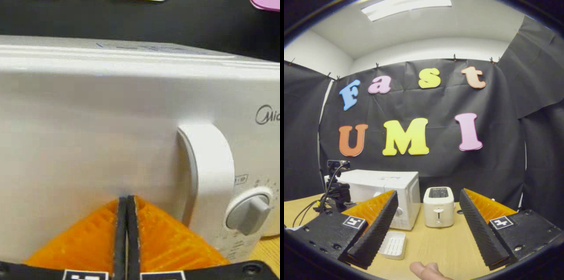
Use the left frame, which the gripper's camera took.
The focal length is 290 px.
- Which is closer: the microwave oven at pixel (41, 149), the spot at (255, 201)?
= microwave oven at pixel (41, 149)
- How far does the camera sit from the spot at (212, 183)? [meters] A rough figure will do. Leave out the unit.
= 0.13
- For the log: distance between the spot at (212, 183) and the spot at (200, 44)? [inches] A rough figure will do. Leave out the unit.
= 21
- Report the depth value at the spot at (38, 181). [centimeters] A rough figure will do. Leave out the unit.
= 13
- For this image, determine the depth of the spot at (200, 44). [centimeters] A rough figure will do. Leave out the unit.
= 58
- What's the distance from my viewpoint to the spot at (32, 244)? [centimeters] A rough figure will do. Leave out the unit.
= 15
